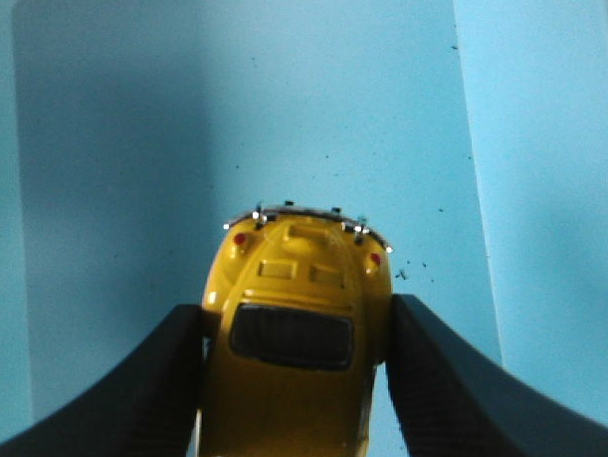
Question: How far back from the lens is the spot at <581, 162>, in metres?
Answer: 0.151m or so.

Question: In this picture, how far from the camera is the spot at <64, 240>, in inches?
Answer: Around 9.4in.

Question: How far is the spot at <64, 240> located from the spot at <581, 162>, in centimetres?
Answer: About 22.2cm.

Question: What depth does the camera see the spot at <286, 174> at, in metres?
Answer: Around 0.235m.

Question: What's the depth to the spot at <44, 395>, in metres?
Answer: It's about 0.238m away.

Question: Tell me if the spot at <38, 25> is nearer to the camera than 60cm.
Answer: Yes.

